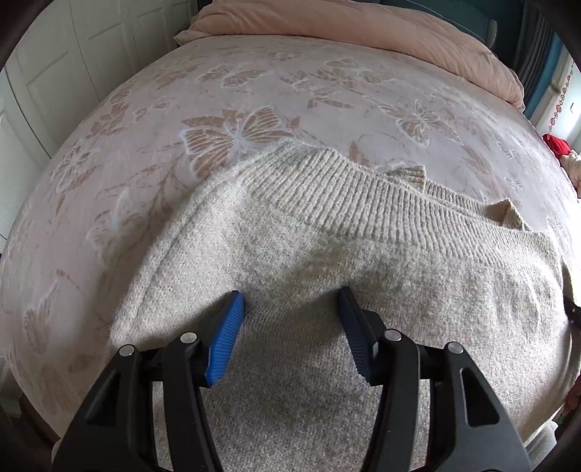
Which is the more distant of the butterfly-patterned bedspread at pixel (254, 90) and the cream sweater at pixel (326, 261)?
=> The butterfly-patterned bedspread.
How much more remote from the camera is point (250, 56) than point (431, 330)? Report lengths in mm.
=> Roughly 274 mm.
What's the distance from my viewpoint to point (427, 253)? Report lengths in mm.
=> Roughly 127 mm.
Point (444, 362) closer than 100 mm to the lens? (yes/no)
=> Yes.
Work out how far point (239, 370) is from the camera's viewpoint. Report lengths in mm.
=> Roughly 97 mm.
How far away from the viewer does point (312, 288) sit? Report lengths in mm.
=> Roughly 119 mm.
What depth does the camera see point (463, 300) at? Report lengths in mm.
=> Roughly 108 mm.
I'm wondering how far the cream sweater at pixel (326, 261) is from point (239, 370). Report lengths in mm.
=> Roughly 77 mm.
